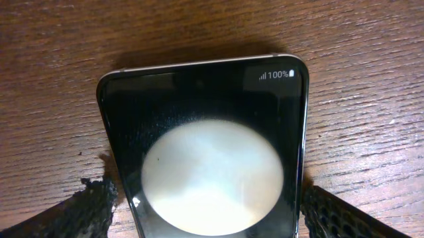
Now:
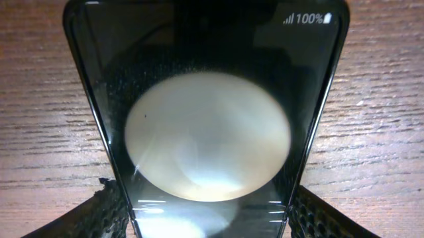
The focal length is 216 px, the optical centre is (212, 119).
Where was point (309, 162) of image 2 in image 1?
[355, 182]
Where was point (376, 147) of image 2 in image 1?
[418, 160]
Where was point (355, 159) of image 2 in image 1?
[400, 174]
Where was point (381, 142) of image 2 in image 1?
[421, 155]
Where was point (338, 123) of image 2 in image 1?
[376, 142]
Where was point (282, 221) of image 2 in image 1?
out of view
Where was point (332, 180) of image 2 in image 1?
[382, 197]
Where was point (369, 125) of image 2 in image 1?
[405, 140]
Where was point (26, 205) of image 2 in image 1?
out of view
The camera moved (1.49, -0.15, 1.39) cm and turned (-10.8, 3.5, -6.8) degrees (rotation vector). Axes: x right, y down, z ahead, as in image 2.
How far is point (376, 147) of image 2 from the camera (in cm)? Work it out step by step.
In image 1: (418, 160)
Lens distortion: small
Without the rotation = (418, 160) rotated by (10.8, -3.5, 6.8) degrees = (386, 139)
Parallax in x = 386 − 376 = 10 px
Pixels from centre = 386 − 212 = 174 px
Depth = (focal length × move right − pixels from centre × move ahead) / parallax = (216 × 1.49 − 174 × 1.39) / 10 = (321.84 − 241.86) / 10 = 79.98 / 10 = 8.0 cm
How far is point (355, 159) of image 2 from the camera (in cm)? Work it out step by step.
In image 1: (400, 174)
Lens distortion: small
Without the rotation = (400, 174) rotated by (10.8, -3.5, 6.8) degrees = (367, 150)
Parallax in x = 367 − 355 = 12 px
Pixels from centre = 367 − 212 = 155 px
Depth = (focal length × move right − pixels from centre × move ahead) / parallax = (216 × 1.49 − 155 × 1.39) / 12 = (321.84 − 215.45) / 12 = 106.39 / 12 = 8.9 cm
